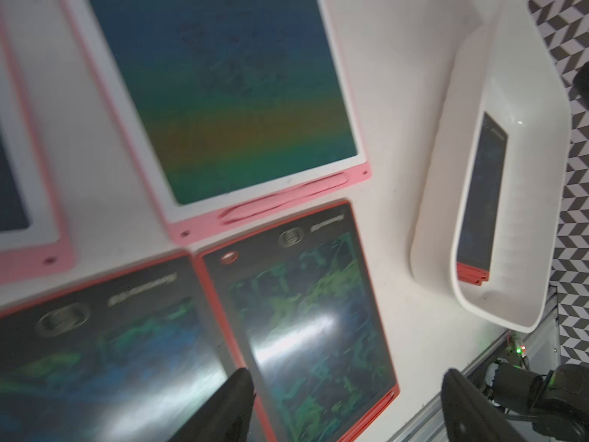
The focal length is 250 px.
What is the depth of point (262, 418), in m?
0.213
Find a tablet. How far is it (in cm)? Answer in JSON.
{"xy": [220, 80], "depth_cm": 18.9}
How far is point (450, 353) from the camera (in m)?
0.365
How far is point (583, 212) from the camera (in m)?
0.536
